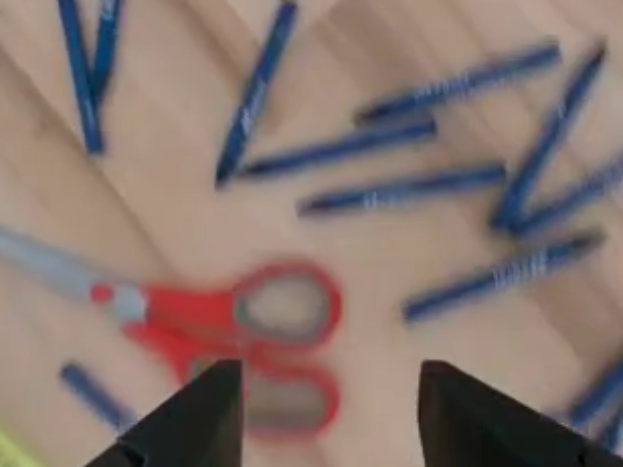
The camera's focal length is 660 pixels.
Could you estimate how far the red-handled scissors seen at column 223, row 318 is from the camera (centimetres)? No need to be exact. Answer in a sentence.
The red-handled scissors seen at column 223, row 318 has a depth from the camera of 28 centimetres.
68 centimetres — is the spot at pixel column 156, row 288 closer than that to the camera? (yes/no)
Yes.
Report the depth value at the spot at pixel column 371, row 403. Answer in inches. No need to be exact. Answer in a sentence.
Seen from the camera, the spot at pixel column 371, row 403 lies at a depth of 11 inches.
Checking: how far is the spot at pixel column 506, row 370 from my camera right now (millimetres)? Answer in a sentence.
From the viewpoint of this photo, the spot at pixel column 506, row 370 is 276 millimetres away.
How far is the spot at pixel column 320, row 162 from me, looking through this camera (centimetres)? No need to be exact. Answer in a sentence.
The spot at pixel column 320, row 162 appears at a camera distance of 29 centimetres.
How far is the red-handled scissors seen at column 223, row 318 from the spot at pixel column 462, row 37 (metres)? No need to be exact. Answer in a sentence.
The red-handled scissors seen at column 223, row 318 and the spot at pixel column 462, row 37 are 0.16 metres apart.
